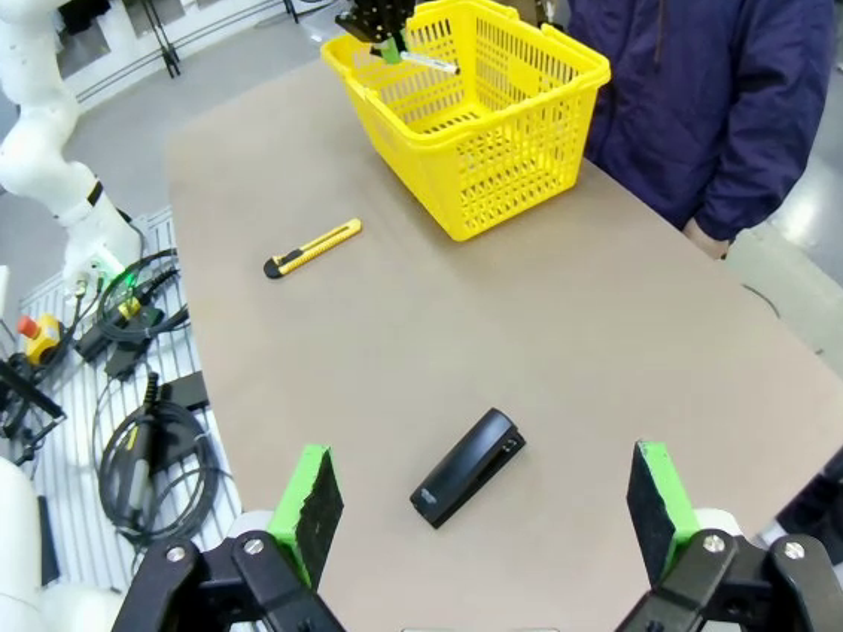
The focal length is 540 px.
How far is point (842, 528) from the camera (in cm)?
103.1
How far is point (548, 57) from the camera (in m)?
0.65
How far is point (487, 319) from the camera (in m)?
0.60
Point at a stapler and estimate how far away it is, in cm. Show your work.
Pixel: (469, 467)
Edges: (420, 514), (513, 421)
Size in pixels = sqrt((513 - 420)^2 + (514 - 421)^2) = 132 px
True size: about 11.5 cm
Depth = focal length * true size / size in pixels = 540 * 11.5 / 132 = 47.0 cm
